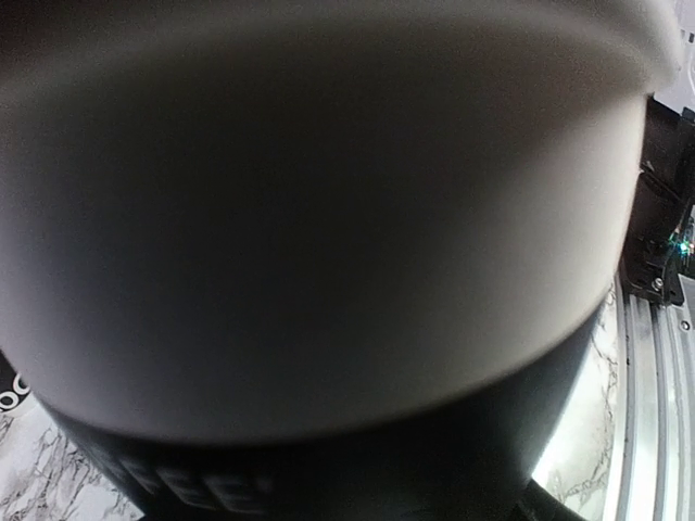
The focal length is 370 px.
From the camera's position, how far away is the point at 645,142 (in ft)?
0.812

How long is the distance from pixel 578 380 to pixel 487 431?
0.673 feet

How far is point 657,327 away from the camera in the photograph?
232 millimetres

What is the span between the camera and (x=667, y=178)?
235 mm

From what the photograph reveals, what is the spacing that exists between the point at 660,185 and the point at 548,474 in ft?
0.901

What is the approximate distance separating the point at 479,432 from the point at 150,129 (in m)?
0.061

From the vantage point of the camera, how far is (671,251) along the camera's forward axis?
10.70 inches

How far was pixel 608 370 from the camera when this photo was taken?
20.6cm

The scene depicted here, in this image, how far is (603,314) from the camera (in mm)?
242

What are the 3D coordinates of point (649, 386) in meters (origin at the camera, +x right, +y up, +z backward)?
(0.213, -0.086, -0.195)

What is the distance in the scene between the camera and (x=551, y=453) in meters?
0.172

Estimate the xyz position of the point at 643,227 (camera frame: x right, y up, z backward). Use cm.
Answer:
(28.6, 4.0, -28.4)

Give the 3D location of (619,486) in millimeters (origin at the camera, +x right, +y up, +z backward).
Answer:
(156, -129, -151)

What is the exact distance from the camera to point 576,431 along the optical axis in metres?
0.180

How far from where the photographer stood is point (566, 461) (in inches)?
6.56
